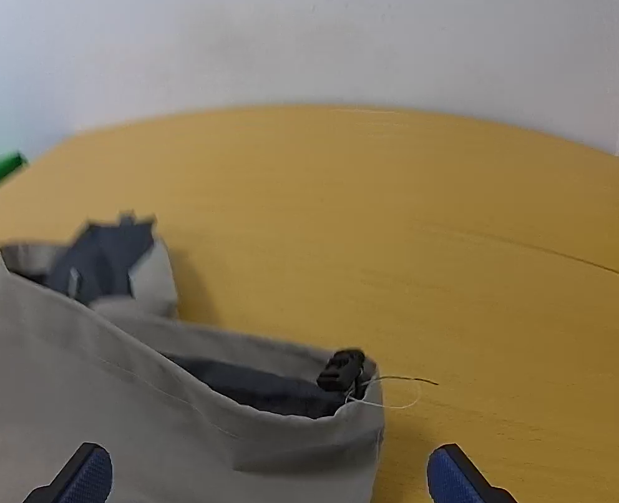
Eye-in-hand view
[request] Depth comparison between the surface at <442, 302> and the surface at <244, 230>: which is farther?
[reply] The surface at <244, 230>.
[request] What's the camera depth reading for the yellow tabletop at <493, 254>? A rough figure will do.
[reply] 26cm.
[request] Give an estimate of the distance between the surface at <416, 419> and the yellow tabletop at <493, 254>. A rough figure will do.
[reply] 15cm.
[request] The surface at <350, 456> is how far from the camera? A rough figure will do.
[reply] 14cm.
